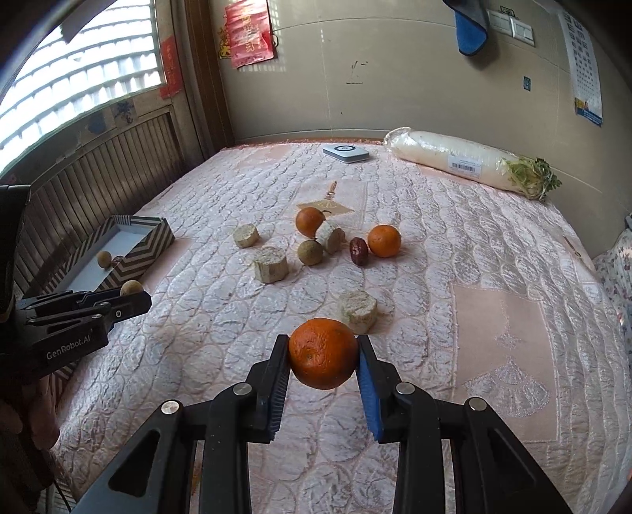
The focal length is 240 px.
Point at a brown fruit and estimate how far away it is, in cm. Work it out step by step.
Position in the image: (311, 252)
Edge pixels: (297, 256), (324, 249)
Span in the image = sqrt((324 - 297)**2 + (256 - 249)**2) = 28 px
True span ~ 2.5 cm
Depth = focal length * true span / span in the image = 240 * 2.5 / 28 = 21.4 cm
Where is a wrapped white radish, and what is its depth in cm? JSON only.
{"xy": [466, 163], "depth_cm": 31.4}
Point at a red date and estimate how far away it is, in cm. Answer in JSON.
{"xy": [358, 251], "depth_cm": 21.6}
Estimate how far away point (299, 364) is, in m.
0.103
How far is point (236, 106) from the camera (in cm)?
68.0
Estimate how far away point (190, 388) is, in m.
0.151
